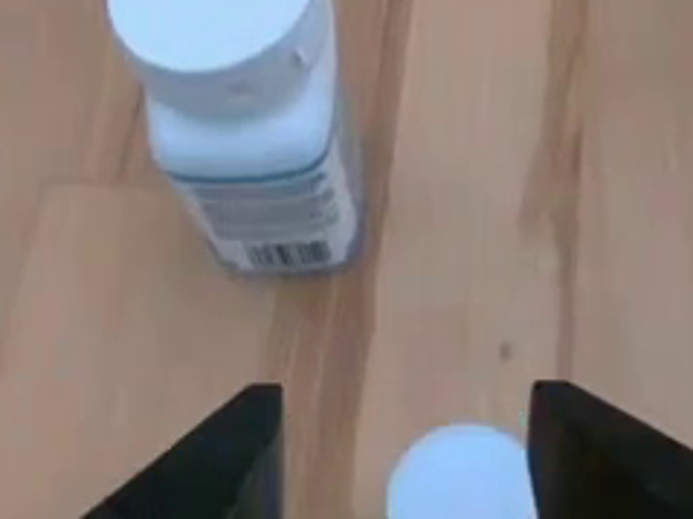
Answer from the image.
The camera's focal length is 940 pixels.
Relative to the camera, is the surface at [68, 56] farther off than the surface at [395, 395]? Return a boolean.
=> true
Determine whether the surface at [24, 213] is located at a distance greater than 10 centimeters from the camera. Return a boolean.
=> true
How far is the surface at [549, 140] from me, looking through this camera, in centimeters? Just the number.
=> 24.0
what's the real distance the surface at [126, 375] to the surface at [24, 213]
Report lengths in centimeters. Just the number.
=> 5.7
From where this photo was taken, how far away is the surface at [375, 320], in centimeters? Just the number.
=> 22.7
